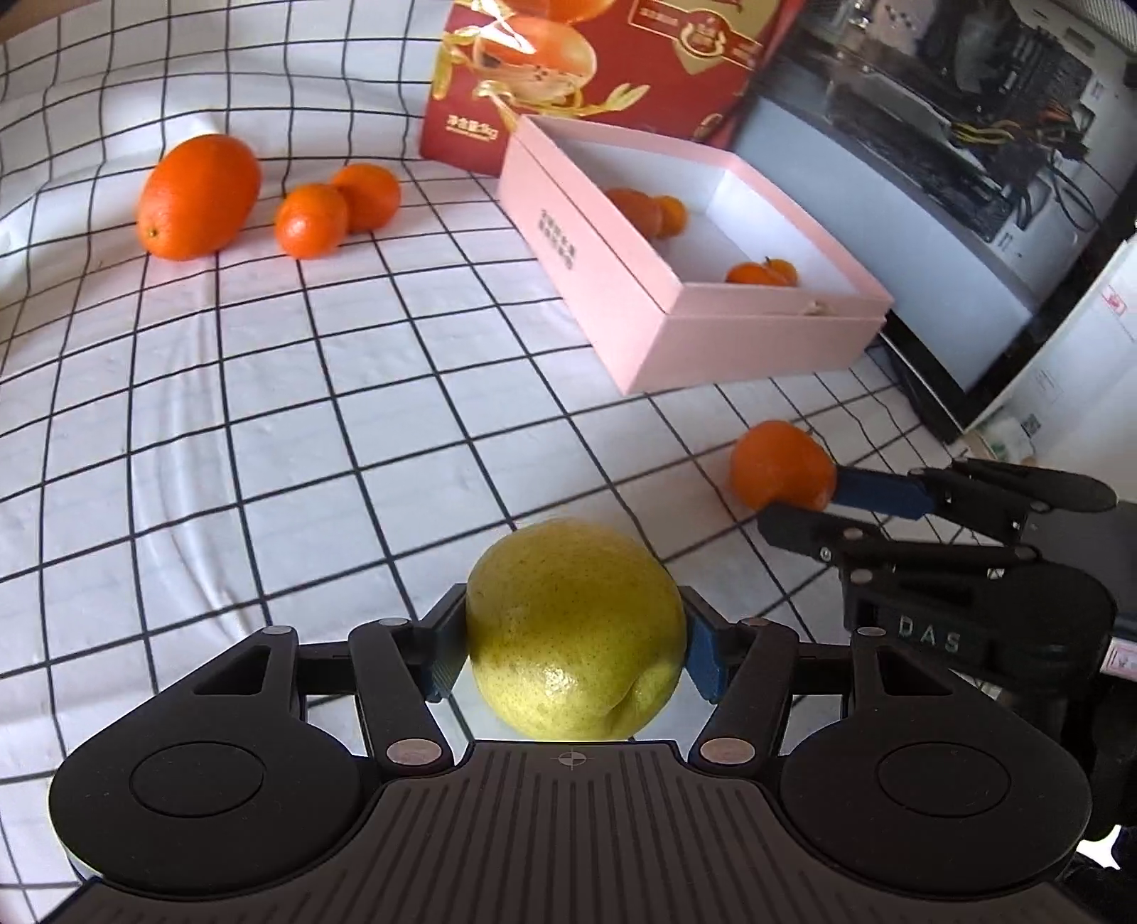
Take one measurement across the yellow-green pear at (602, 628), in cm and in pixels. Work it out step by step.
True size ≈ 4.9 cm
Endpoints: (468, 631), (685, 627)
Apparent size = √((685 - 468)² + (631 - 627)²) = 217 px
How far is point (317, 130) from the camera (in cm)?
28.6
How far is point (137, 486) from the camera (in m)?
0.156
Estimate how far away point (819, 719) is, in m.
0.178
